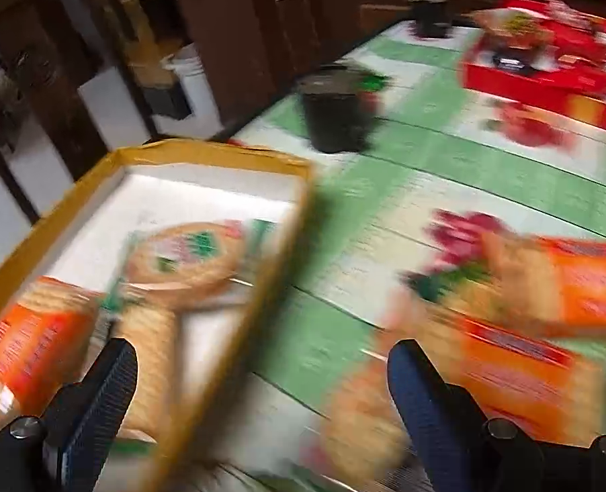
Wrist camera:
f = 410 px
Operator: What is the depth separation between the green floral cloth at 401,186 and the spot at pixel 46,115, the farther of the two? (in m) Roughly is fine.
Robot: 0.43
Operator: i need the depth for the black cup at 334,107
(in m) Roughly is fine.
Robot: 0.31
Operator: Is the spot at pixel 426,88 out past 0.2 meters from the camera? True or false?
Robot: true
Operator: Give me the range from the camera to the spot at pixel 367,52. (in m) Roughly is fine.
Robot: 0.48
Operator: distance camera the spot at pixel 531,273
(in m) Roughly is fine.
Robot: 0.20
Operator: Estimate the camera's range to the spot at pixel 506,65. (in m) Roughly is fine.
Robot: 0.37
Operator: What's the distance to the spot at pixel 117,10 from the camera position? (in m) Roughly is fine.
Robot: 1.74
